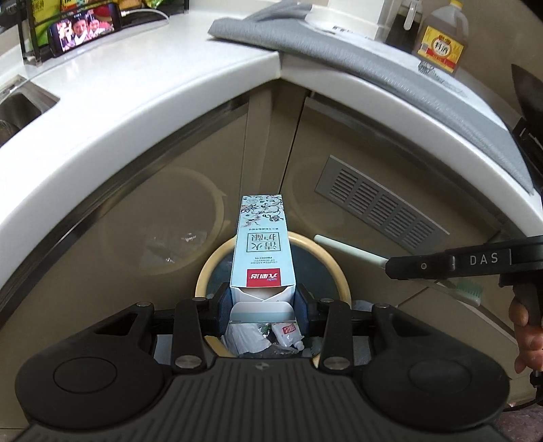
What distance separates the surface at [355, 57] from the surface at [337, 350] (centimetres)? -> 30.0 cm
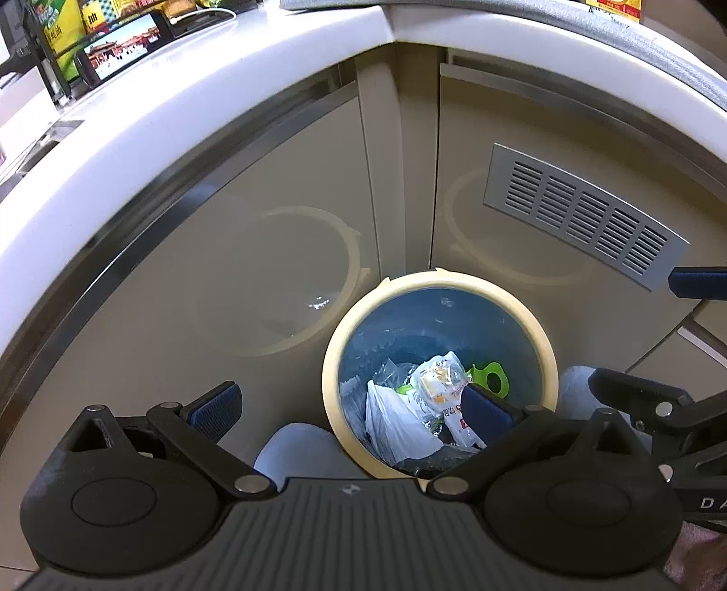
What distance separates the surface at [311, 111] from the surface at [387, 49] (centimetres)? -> 12.0 cm
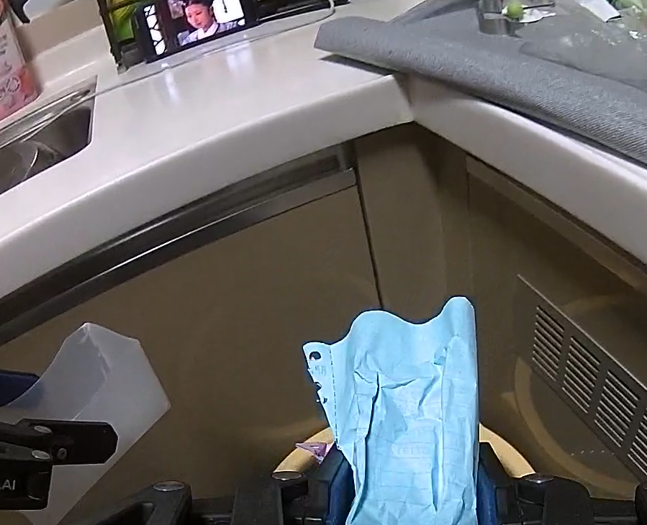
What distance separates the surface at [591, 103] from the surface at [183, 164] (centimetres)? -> 24.6 cm
